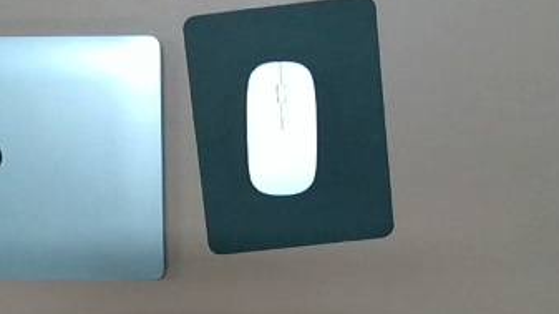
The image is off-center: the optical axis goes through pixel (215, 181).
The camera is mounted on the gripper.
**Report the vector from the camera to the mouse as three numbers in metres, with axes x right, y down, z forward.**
(0.057, -0.069, 0.551)

